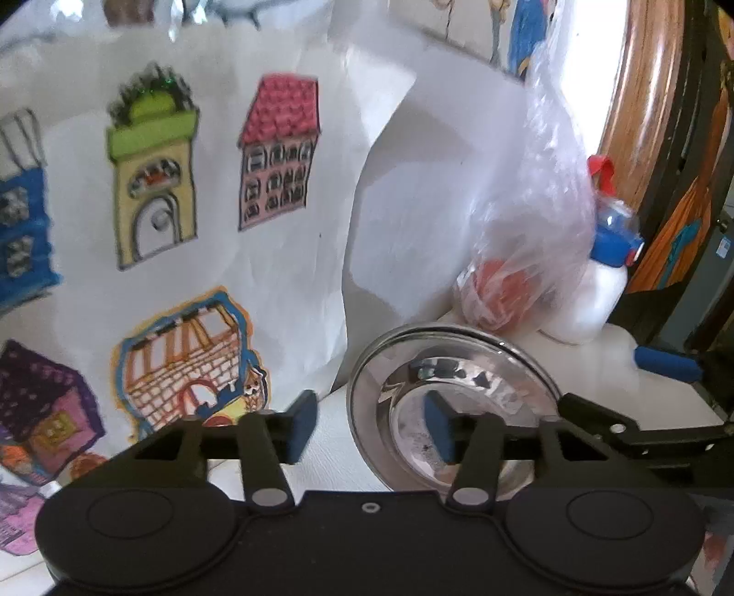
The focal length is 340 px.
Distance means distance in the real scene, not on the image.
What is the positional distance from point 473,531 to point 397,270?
204 mm

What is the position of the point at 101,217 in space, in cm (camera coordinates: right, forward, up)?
(-8.5, 8.0, 3.1)

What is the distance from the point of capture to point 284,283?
0.534 feet

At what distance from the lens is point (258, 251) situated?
0.465 ft

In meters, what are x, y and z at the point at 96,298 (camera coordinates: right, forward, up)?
(-0.096, 0.091, 0.006)

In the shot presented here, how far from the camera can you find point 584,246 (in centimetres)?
23.9

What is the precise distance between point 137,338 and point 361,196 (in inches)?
5.08

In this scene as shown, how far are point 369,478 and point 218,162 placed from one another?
0.628ft

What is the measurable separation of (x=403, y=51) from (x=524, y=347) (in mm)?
282

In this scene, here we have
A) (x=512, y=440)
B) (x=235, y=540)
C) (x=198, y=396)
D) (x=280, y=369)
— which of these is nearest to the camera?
(x=235, y=540)

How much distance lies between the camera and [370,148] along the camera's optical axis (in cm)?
15.9

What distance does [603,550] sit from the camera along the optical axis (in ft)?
0.119

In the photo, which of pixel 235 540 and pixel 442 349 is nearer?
pixel 235 540

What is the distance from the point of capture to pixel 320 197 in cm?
15.2

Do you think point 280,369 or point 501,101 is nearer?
point 280,369

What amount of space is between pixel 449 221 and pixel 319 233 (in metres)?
0.131

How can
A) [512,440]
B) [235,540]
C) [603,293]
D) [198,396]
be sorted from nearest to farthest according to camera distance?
[235,540] → [512,440] → [198,396] → [603,293]

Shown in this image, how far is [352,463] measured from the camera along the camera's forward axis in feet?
0.676

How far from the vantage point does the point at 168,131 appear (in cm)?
8.3

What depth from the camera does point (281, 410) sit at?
20.1 centimetres

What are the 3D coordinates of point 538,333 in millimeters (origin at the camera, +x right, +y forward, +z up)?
(181, 338, -18)

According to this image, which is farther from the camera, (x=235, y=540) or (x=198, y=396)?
(x=198, y=396)

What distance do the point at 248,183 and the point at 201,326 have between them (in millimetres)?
64
